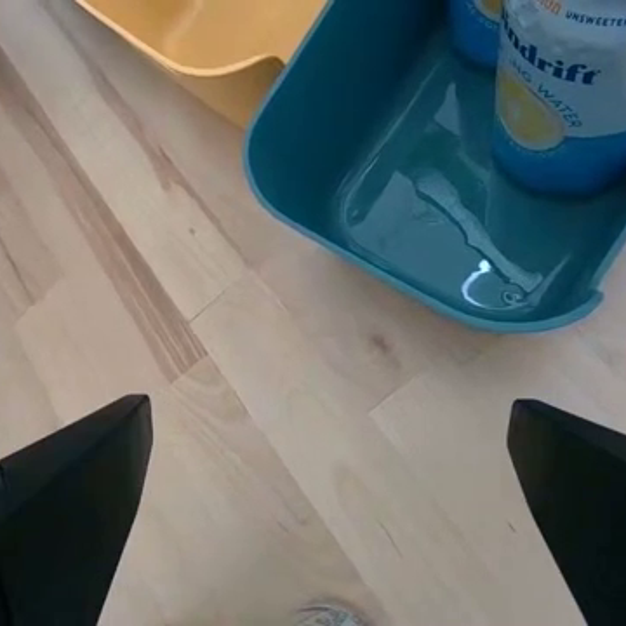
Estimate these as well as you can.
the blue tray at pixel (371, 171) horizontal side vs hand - right
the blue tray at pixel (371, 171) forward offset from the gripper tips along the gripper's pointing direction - 0.20 meters
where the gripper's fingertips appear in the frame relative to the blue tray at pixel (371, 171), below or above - below
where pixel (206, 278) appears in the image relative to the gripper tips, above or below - above
